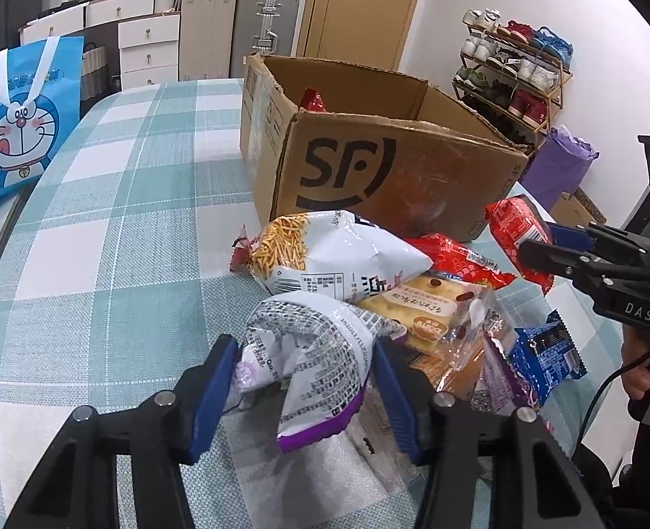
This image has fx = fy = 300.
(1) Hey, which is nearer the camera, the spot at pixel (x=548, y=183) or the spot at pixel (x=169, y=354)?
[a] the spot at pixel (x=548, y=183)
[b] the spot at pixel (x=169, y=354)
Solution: [b] the spot at pixel (x=169, y=354)
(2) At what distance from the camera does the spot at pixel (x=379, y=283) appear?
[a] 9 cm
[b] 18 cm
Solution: [b] 18 cm
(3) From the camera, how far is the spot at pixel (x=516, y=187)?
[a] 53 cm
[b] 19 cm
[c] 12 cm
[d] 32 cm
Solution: [a] 53 cm
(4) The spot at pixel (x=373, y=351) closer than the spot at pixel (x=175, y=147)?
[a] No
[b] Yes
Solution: [b] Yes
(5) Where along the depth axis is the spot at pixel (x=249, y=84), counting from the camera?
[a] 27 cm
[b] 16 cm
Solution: [a] 27 cm
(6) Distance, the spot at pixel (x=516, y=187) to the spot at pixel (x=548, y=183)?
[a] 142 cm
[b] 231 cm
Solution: [a] 142 cm
